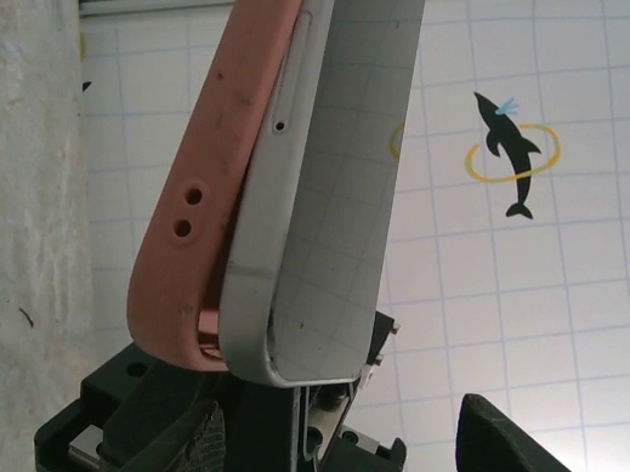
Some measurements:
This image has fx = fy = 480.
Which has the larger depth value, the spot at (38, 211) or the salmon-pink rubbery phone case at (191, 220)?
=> the spot at (38, 211)
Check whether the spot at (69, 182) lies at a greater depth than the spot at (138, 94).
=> no
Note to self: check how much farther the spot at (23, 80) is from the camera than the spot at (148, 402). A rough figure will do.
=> around 37 centimeters
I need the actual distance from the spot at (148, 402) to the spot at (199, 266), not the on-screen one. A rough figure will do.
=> around 7 centimeters
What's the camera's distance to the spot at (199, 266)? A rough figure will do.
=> around 6 centimeters
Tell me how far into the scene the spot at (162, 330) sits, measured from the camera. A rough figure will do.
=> around 7 centimeters
